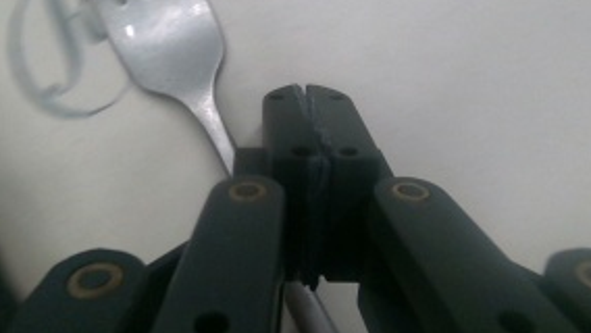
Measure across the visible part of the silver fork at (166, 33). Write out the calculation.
Actual span: about 2.3 cm
Opposite edges: (120, 56), (210, 13)
Span in the image = sqrt((210 - 120)^2 + (56 - 13)^2) = 100 px
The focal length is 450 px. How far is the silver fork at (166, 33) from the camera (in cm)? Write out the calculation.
Distance = focal length * actual span / span in the image = 450 * 2.3 / 100 = 10.3 cm
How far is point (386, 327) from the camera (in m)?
0.079
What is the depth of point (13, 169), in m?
0.102
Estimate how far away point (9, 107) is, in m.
0.101
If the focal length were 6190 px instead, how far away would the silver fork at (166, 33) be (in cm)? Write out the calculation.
Distance = focal length * actual span / span in the image = 6190 * 2.3 / 100 = 142.4 cm
